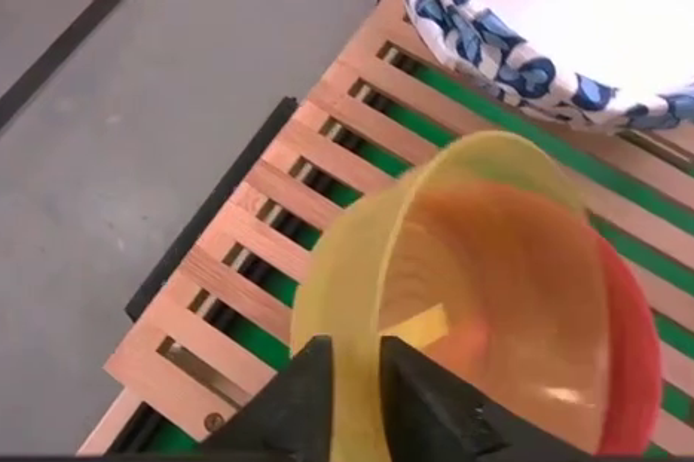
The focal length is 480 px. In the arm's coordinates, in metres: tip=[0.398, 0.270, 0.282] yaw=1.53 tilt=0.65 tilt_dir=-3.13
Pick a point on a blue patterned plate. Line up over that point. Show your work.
Blue patterned plate: pixel (675, 60)
Going straight down, the gripper lands at: (355, 358)
Offset right in the image: about 0.154 m
Offset up in the image: about 0.144 m
Image right, in the arm's axes = (cos(yaw), sin(yaw)) = (cos(1.53), sin(1.53)) = (0.041, 0.999)
Image up, in the arm's axes = (-sin(yaw), cos(yaw)) = (-0.999, 0.041)
Move = offset right * image right + offset up * image up = 0.154 * (0.041, 0.999) + 0.144 * (-0.999, 0.041) = (-0.138, 0.160) m
Target = tip + move = (0.398, 0.270) + (-0.138, 0.160) = (0.260, 0.430) m
Length of the move = sqrt((-0.138)^2 + 0.160^2) = 0.211 m
Already lined up (within 0.02 m)? 0.211 >= 0.02, so no
